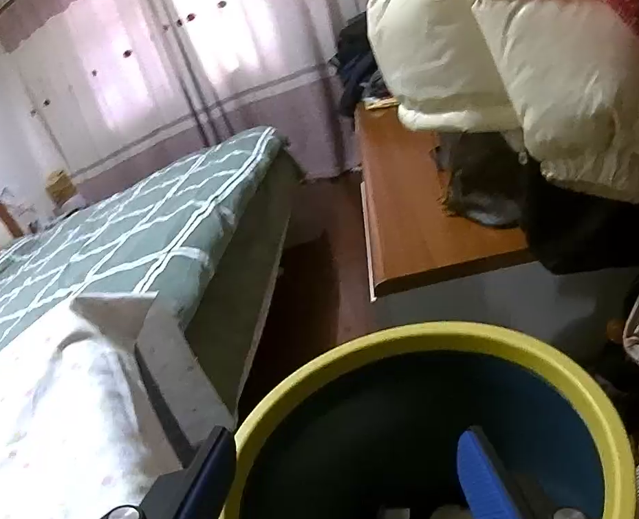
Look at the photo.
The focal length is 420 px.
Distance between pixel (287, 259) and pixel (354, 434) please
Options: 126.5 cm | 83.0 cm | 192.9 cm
192.9 cm

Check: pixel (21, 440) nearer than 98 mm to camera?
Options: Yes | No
No

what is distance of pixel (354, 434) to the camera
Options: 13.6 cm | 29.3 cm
29.3 cm

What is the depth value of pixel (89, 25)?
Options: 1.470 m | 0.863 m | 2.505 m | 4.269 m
2.505 m

